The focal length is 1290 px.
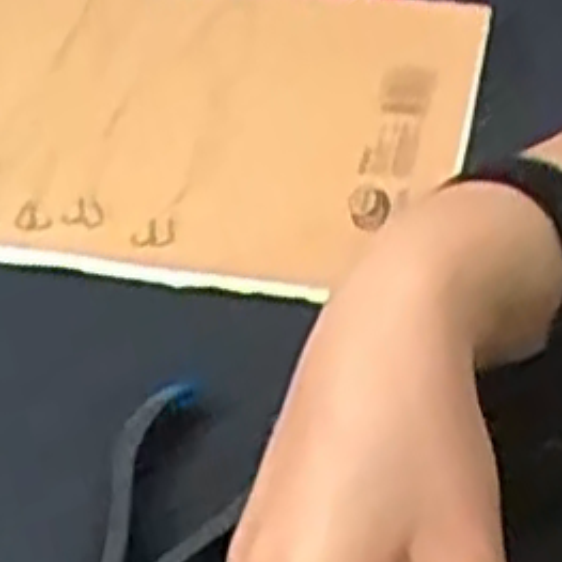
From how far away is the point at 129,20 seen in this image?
59.0cm

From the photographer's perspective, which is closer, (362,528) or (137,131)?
(362,528)

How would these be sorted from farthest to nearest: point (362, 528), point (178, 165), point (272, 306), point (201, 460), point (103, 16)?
point (103, 16), point (178, 165), point (272, 306), point (201, 460), point (362, 528)

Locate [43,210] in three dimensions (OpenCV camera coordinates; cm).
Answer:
(-9.3, -2.7, 51.0)

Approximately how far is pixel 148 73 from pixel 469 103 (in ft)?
0.447

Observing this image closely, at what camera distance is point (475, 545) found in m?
0.315

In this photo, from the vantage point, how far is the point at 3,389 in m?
0.469

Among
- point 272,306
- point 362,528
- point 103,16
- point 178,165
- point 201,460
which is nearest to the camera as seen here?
point 362,528

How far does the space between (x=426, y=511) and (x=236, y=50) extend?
0.988 ft

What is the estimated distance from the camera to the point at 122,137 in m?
0.530

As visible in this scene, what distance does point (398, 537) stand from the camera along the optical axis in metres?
0.319

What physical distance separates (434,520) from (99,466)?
0.511 ft

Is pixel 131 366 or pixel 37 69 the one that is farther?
pixel 37 69

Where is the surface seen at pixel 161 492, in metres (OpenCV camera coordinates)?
(-0.039, 0.069, 0.419)

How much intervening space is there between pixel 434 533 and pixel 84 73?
318 millimetres

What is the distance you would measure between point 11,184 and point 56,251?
0.035m

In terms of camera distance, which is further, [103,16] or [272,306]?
[103,16]

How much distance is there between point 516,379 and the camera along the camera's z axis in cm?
38.8

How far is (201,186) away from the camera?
1.700 ft

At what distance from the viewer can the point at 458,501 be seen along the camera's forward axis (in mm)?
319

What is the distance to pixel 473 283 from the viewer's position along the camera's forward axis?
0.348 m

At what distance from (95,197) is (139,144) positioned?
0.033m

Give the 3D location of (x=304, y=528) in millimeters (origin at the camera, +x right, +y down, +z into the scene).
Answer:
(6, 63, 327)
